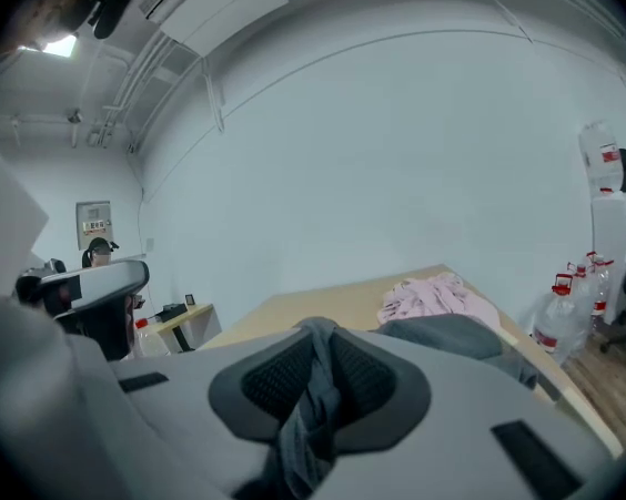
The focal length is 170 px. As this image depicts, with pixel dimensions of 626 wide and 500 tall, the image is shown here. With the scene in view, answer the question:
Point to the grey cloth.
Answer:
(303, 418)

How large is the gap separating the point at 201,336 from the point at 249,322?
1532 millimetres

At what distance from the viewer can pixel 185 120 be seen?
120.0 cm

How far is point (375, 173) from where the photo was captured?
30.12 inches

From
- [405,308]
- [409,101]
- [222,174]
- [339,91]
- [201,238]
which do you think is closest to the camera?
[405,308]

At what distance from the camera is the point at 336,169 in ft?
2.720

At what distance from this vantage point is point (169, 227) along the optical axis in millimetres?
1516

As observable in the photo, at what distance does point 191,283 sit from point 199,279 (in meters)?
0.181

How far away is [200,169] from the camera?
1.196 metres

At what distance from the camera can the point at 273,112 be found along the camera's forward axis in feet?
2.914

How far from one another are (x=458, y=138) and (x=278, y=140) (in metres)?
1.022

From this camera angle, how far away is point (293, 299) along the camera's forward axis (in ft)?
3.026

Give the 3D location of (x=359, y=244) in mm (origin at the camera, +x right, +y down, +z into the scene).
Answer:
(243, -28, 862)

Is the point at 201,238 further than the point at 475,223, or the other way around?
the point at 201,238

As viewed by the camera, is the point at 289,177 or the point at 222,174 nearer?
the point at 289,177

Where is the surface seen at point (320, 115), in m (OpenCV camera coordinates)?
(0.034, -0.768, 0.798)

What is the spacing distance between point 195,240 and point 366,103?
1.654 meters

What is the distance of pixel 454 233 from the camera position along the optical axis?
0.674 metres
